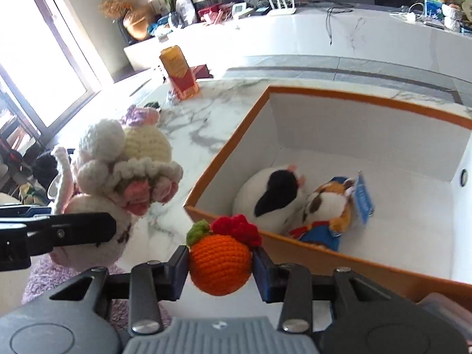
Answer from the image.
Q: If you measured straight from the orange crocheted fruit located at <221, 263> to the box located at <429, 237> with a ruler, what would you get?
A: 29 cm.
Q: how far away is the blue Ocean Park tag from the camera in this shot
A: 25 cm.
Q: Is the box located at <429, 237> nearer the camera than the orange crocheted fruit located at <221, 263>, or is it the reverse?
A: The orange crocheted fruit.
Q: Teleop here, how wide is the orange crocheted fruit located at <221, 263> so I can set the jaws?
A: 3 cm.
